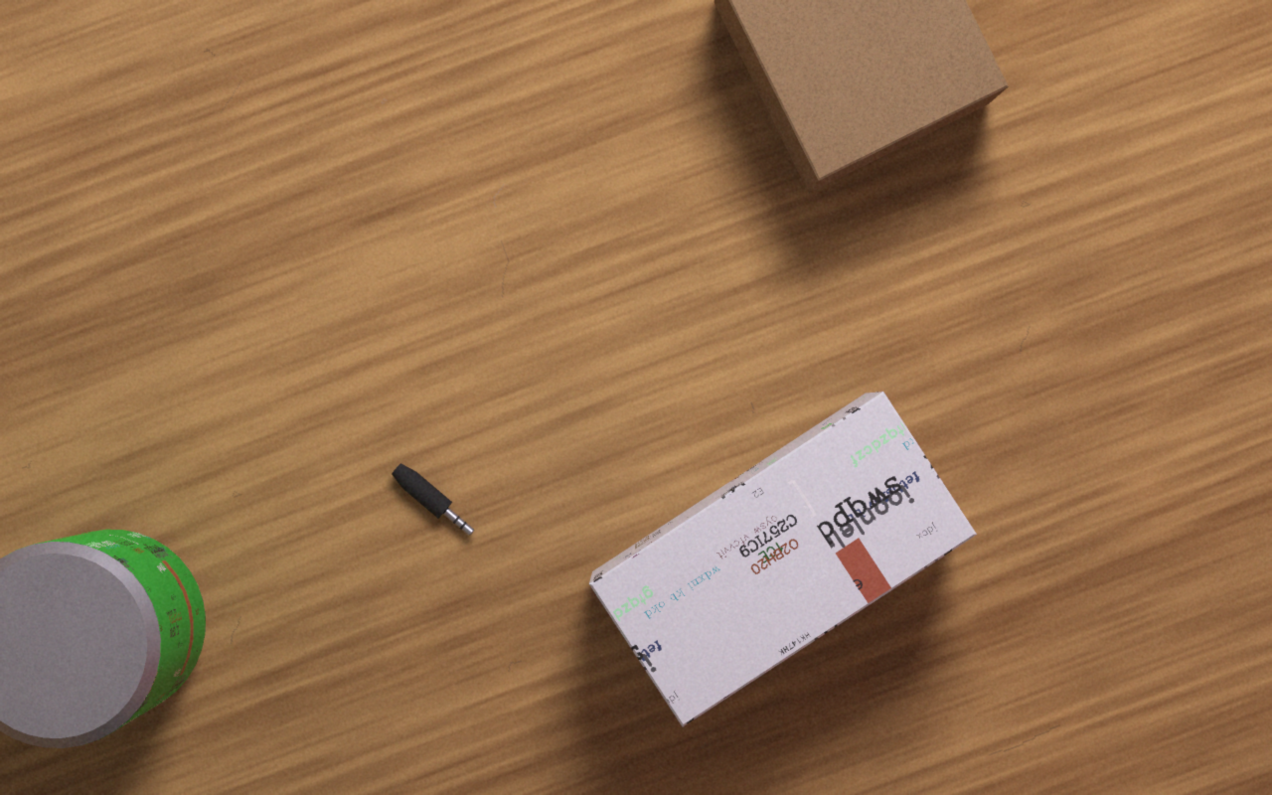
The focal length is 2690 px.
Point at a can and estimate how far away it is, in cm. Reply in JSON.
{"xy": [92, 635], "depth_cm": 95.9}
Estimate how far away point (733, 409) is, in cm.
107.0
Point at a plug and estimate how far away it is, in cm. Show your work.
Pixel: (428, 496)
Endpoints: (395, 468), (472, 533)
Span in pixels = sqrt((472 - 395)^2 + (533 - 468)^2) = 101 px
Real span: about 4.0 cm
Depth = focal length * real span / span in pixels = 2690 * 4.0 / 101 = 106.5 cm
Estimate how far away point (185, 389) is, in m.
1.070
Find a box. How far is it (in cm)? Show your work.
Pixel: (780, 556)
Endpoints: (634, 651), (927, 459)
Span in pixels = sqrt((927 - 634)^2 + (651 - 459)^2) = 350 px
Real span: about 12.9 cm
Depth = focal length * real span / span in pixels = 2690 * 12.9 / 350 = 99.1 cm
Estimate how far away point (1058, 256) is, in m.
1.070
